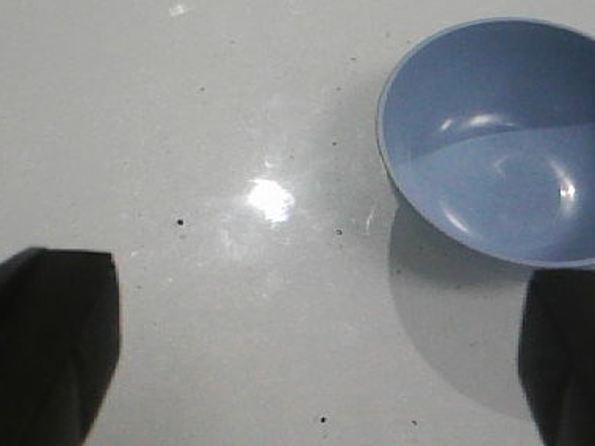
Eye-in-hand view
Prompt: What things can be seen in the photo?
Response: A blue bowl and two dark gripper fingers are in view over a pale, shiny surface.

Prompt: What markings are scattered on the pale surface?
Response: Small dark specks

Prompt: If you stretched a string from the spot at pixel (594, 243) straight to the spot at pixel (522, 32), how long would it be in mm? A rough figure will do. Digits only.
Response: 109

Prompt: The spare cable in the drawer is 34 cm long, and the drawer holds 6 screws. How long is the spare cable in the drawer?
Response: 34 cm

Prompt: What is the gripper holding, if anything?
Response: Nothing

